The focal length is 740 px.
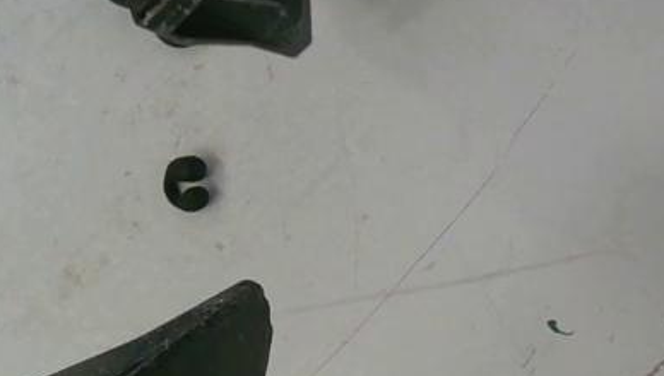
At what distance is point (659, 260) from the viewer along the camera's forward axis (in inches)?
12.41

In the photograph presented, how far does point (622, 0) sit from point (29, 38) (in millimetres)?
304

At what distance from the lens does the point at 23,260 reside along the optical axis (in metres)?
0.384

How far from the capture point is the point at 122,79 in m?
0.399

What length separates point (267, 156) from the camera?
0.371 meters

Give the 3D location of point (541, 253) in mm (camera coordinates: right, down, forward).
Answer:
(96, 30, 328)

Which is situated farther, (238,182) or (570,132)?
(238,182)

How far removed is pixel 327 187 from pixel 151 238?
8.7 centimetres

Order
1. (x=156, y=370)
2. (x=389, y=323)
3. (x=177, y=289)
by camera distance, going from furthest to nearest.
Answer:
(x=177, y=289)
(x=389, y=323)
(x=156, y=370)

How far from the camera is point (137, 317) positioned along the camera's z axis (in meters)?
0.364

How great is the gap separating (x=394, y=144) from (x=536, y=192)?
0.237 ft

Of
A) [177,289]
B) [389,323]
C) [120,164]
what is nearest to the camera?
[389,323]

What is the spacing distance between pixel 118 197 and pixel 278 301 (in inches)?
3.77

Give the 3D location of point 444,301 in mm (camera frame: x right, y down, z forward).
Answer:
(52, 52, 333)

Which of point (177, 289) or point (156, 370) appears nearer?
point (156, 370)

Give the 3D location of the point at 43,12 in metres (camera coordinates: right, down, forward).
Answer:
(-0.146, -0.091, 0.419)

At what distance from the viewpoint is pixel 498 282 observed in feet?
1.081

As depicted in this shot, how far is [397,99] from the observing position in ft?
1.193

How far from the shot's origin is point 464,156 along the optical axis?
349 mm

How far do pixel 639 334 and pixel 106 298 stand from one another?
247 mm

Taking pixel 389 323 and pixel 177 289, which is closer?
pixel 389 323

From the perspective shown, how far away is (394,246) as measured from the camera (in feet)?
1.132

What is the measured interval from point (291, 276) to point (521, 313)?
108 millimetres
